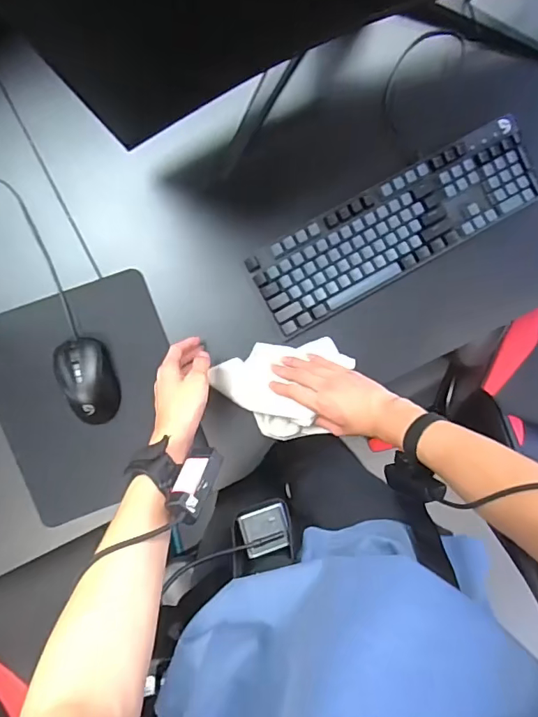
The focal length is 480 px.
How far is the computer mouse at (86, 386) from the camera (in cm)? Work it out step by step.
Opposite edges: (74, 338), (103, 424)
Actual size ≈ 12.4 cm
Apparent size = sqrt((103 - 74)^2 + (424 - 338)^2) = 91 px
Distance = focal length * actual size / apparent size = 480 * 12.4 / 91 = 65.4 cm
